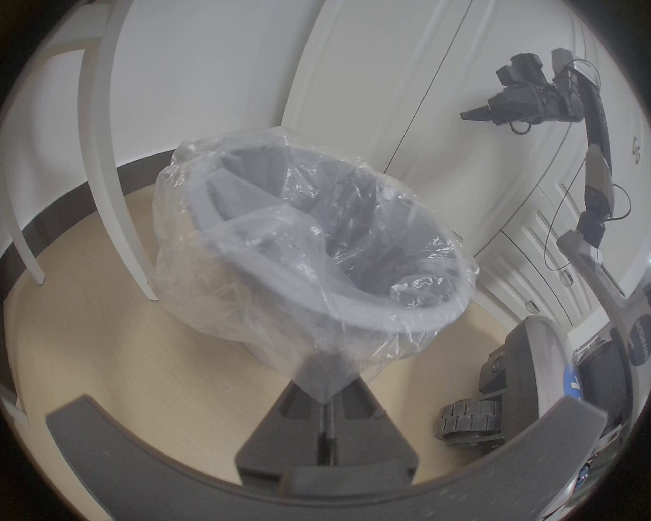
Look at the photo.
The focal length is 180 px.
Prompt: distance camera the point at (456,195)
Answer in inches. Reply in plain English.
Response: From the lens, the point at (456,195) is about 16.4 in away.

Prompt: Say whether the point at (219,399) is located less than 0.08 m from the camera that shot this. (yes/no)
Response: no

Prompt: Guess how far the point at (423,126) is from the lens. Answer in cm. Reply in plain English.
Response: Looking through the camera, the point at (423,126) is about 35.7 cm away.

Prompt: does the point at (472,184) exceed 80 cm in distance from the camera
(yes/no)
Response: no

